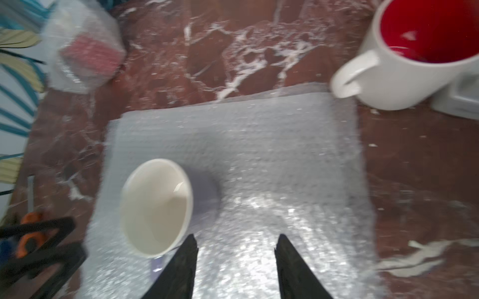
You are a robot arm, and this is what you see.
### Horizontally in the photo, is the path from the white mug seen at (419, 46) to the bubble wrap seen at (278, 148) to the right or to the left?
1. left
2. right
1. left

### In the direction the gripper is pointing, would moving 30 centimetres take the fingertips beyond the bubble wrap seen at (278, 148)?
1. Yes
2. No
1. Yes

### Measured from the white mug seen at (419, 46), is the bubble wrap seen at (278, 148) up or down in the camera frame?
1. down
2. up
1. down

